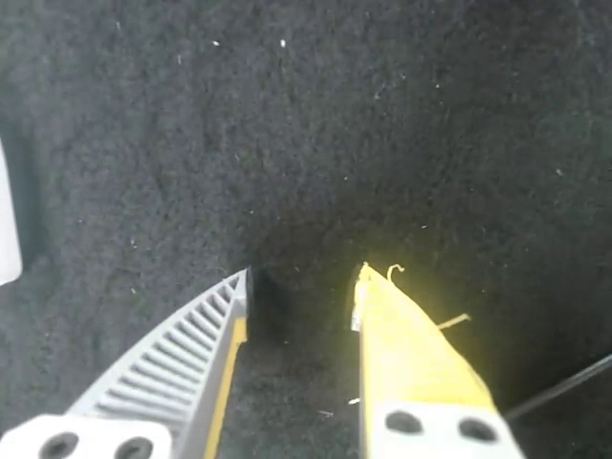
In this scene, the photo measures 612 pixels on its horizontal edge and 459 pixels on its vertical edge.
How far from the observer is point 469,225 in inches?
5.04

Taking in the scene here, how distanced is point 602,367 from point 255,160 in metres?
0.12

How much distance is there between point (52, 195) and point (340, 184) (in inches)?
3.29

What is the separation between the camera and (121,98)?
0.409 ft

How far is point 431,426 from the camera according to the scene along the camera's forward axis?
7.2 cm

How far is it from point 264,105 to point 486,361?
3.93 inches

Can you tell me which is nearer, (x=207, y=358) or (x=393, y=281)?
(x=207, y=358)

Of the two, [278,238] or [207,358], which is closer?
[207,358]

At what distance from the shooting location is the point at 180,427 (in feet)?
0.23

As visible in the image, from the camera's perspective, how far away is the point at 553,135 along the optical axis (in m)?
0.13

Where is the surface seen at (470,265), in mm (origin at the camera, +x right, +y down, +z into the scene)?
(52, 12, 129)

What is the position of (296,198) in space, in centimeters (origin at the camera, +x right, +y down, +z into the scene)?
(0.0, -0.7, 12.7)

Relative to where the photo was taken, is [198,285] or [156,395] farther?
[198,285]

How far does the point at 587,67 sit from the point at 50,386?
18.4 cm

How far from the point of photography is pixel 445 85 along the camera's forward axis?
0.13m

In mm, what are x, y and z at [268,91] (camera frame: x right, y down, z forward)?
(-8, -38, 125)

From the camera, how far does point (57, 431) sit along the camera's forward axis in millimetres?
66

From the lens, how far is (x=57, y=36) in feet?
0.41

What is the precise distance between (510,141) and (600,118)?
27 mm

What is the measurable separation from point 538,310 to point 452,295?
0.03 m

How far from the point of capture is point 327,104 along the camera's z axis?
126mm
